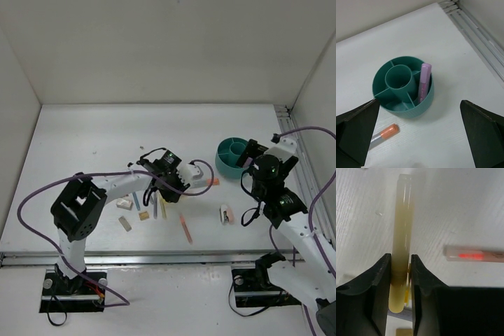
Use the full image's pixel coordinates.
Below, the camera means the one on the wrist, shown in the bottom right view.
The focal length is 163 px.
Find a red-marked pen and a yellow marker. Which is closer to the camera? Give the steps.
Red-marked pen: pixel (491, 255), depth: about 18.0 cm
Yellow marker: pixel (404, 219), depth: about 12.8 cm
Comparison: 12.8 < 18.0
Closer: yellow marker
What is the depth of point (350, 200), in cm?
15.1
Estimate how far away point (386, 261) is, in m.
0.119
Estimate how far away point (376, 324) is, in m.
0.072
